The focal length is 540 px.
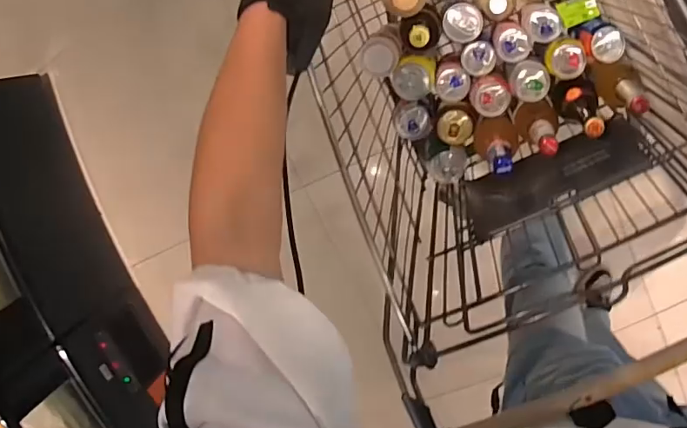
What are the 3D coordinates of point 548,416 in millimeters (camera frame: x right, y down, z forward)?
(210, 231, 532)

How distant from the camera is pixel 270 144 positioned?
40.5 centimetres

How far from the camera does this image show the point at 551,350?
0.682 m

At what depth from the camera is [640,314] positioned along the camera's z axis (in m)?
1.338

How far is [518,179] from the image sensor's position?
29.09 inches

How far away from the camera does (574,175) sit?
2.237 feet

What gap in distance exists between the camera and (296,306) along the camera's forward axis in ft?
0.955

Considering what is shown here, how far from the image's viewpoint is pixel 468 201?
799 mm

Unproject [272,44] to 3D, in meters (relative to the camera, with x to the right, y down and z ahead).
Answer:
(-0.062, -0.133, 0.418)

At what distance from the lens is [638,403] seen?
0.521m

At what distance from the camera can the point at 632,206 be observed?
3.581ft
